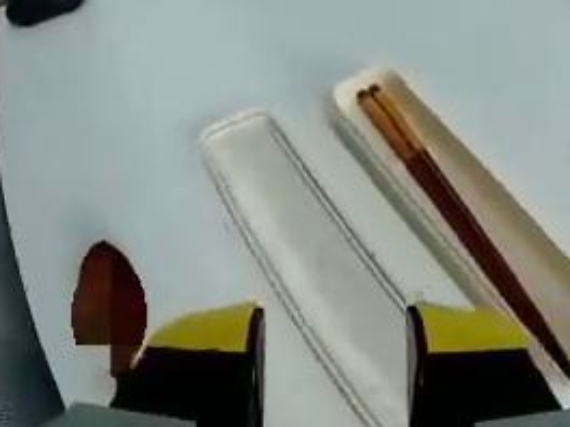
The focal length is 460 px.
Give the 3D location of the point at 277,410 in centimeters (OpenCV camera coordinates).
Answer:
(-0.6, 10.3, 22.0)

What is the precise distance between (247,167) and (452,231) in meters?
0.133

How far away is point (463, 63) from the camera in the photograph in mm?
326

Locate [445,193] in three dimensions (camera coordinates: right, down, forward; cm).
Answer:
(9.6, -1.0, 26.3)

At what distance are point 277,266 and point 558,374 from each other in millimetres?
165

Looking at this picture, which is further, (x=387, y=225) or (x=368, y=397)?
(x=387, y=225)

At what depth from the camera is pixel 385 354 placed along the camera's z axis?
0.229 meters

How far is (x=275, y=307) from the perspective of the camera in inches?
9.74

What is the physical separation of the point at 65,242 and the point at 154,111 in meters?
0.118

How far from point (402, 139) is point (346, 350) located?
0.138 meters

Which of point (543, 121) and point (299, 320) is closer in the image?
point (299, 320)

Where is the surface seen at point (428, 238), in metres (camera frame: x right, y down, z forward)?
(0.082, 0.016, 0.255)

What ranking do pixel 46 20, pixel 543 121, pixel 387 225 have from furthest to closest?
pixel 46 20 > pixel 543 121 > pixel 387 225

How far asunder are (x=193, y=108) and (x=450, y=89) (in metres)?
0.191

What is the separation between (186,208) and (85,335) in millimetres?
102

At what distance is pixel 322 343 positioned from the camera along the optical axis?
0.773ft

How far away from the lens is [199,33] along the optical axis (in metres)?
0.363

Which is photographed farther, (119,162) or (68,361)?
(119,162)

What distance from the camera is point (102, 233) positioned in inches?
10.85

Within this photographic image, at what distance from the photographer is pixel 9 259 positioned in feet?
0.918

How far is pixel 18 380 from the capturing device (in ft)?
0.749

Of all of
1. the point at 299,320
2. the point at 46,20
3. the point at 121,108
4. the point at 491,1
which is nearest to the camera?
the point at 299,320

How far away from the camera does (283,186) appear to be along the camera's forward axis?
28.3cm
